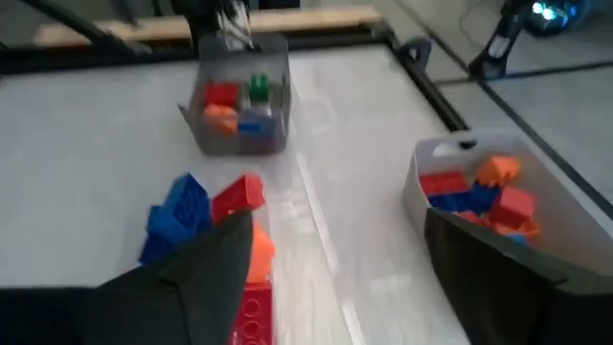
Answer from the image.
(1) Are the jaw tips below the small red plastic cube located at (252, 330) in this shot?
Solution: no
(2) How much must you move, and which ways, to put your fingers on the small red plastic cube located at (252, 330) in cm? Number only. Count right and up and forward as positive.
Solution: (-5.2, -13.7, +8.1)
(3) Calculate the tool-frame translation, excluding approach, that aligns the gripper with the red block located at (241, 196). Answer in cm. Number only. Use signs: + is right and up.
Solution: (-7.4, -7.1)
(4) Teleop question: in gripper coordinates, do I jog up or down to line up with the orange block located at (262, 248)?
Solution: down
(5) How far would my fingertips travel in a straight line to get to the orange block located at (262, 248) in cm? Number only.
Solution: 15.1
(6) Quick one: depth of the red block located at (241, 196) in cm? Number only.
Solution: 30.0
